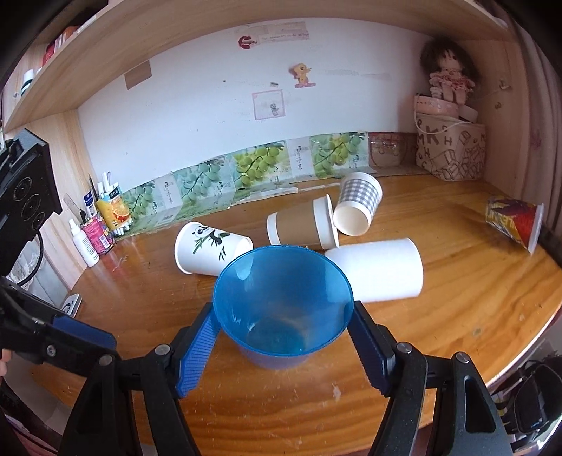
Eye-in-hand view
Give me the depth of the spot at (200, 81). I need it in mm.

It's 371 mm away.

Tell me if the white cup located at (379, 274) is farther away than the panda-print cup located at (210, 249). (Y/N)

N

Which object has the greater depth, the checked cup located at (358, 203) or the wooden table located at (456, 316)?

I think the checked cup.

Of the two, the spot at (220, 114) and the translucent blue plastic cup located at (282, 305), which is closest to the camera?

The translucent blue plastic cup located at (282, 305) is the nearer one.

Please report the distance between the lens and the brown-sleeved cup located at (302, 225). I need it in mm.

258 mm or so.

What's the distance between the checked cup located at (358, 203) and the panda-print cup located at (210, 249) (mm)?

Approximately 196 mm.

